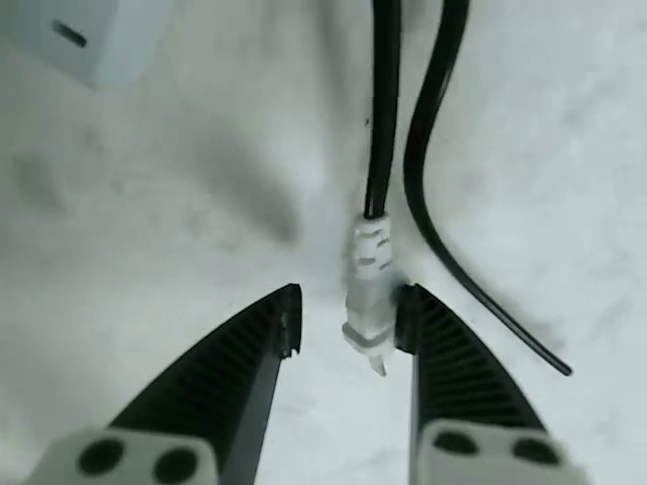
1. Compared with point (338, 350), is point (299, 191) closer to the camera?
yes
2. Let me know how far beyond point (159, 448) the two-prong plug at (370, 294) sits along the viewing direction. A rough figure will do.
approx. 0.05m
3. Distance from camera: which is greater, point (338, 451) or point (67, 149)?
point (338, 451)
